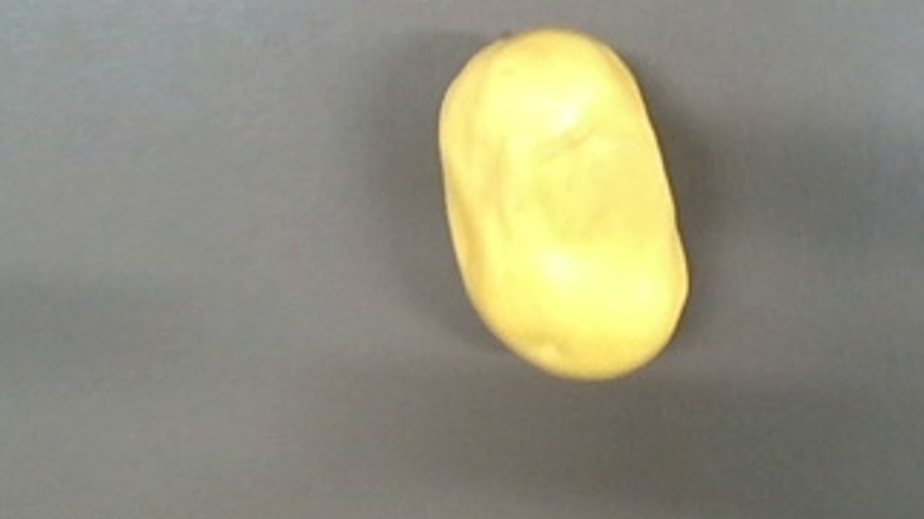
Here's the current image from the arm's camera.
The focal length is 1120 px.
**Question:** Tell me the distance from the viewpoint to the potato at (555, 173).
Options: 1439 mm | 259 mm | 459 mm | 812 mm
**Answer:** 259 mm

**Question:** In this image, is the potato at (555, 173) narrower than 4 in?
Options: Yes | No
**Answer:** Yes

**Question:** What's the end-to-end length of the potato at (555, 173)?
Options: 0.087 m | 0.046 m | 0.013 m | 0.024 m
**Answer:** 0.087 m

